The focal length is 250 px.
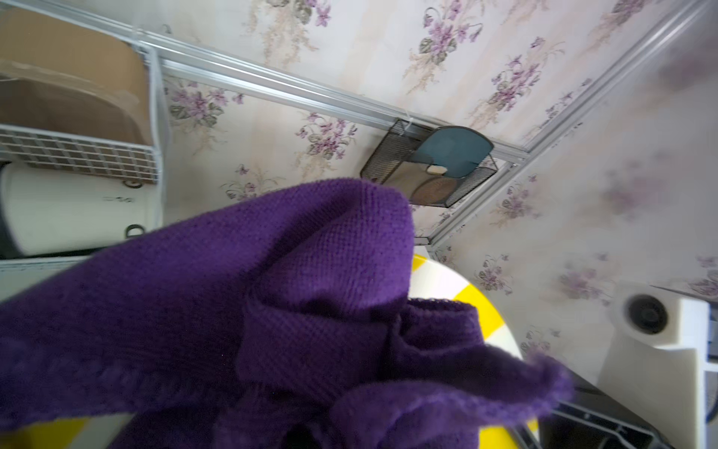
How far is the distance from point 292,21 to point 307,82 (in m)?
0.072

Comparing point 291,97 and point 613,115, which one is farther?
point 613,115

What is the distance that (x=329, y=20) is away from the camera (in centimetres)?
33.4

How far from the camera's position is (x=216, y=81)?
0.304m

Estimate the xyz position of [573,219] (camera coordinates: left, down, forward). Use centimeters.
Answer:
(-54.8, -0.4, 63.0)

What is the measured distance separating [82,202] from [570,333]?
3.074 feet

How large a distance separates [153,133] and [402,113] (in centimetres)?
36.8

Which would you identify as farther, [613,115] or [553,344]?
[553,344]

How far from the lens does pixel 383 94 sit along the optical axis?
44.7 centimetres

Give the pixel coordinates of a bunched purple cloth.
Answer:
(272, 311)

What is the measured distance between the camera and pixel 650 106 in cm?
52.4

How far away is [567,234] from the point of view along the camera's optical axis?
0.641 meters

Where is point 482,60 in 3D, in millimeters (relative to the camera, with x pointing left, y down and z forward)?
(-232, -274, 455)

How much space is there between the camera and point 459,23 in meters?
0.391

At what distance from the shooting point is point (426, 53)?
0.415m

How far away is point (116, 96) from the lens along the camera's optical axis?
8.58 inches

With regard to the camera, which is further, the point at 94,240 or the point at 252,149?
the point at 252,149

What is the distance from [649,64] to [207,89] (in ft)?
2.786
